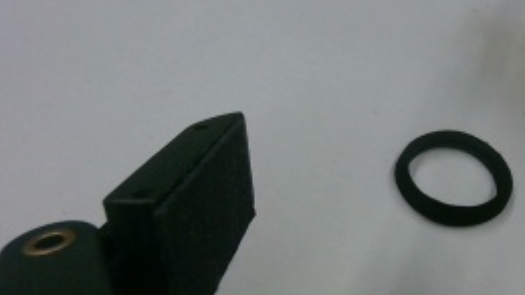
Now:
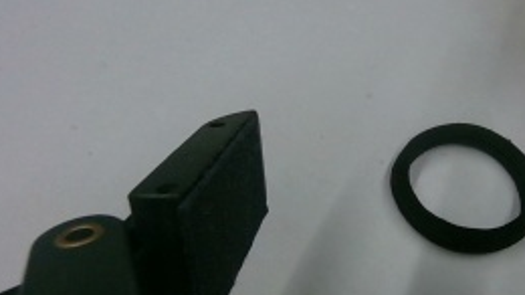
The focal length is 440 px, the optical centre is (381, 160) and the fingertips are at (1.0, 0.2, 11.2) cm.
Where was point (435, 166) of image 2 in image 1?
[428, 164]
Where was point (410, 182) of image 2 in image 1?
[410, 175]
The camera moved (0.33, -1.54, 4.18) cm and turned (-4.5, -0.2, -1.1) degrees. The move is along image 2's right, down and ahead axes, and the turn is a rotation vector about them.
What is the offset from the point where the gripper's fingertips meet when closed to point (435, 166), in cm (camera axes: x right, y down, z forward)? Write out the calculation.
Same point in image 1: (428, 164)
Lens distortion: small
With the camera's turn undone = (428, 164) rotated by (4.5, 0.2, 1.1) degrees = (430, 130)
Shift in y = 130 - 166 = -36 px
Pixels from centre = 130 - 160 = -30 px
Depth = (focal length * move down - pixels from centre * move ahead) / shift = (440 * (-1.54) - (-30) * 4.18) / (-36) = (-677.6 - (-125.4)) / (-36) = -552.2 / (-36) = 15.3 cm
Right of the camera = (x - centre x) * depth / focal length = (435 - 381) * 15.3 / 440 = 1.9 cm
Down from the camera = (y - centre y) * depth / focal length = (166 - 160) * 15.3 / 440 = 0.2 cm
From the fingertips = (right, down, depth) - fingertips = (1.9, 0.2, 15.3) - (1.0, 0.2, 11.2) = (0.9, 0.0, 4.1) cm
Between the fingers? no
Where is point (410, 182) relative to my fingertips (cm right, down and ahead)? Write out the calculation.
Same point in image 1: (410, 175)
Lens distortion: small
With the camera's turn undone = (410, 175) rotated by (4.5, 0.2, 1.1) degrees = (412, 141)
Shift in y = 141 - 182 = -41 px
Pixels from centre = 141 - 160 = -19 px
Depth = (focal length * move down - pixels from centre * move ahead) / shift = (440 * (-1.54) - (-19) * 4.18) / (-41) = (-677.6 - (-79.42)) / (-41) = -598.18 / (-41) = 14.6 cm
Right of the camera = (x - centre x) * depth / focal length = (410 - 381) * 14.6 / 440 = 1.0 cm
Down from the camera = (y - centre y) * depth / focal length = (182 - 160) * 14.6 / 440 = 0.7 cm
From the fingertips = (right, down, depth) - fingertips = (1.0, 0.7, 14.6) - (1.0, 0.2, 11.2) = (0.0, 0.5, 3.4) cm
Between the fingers? no
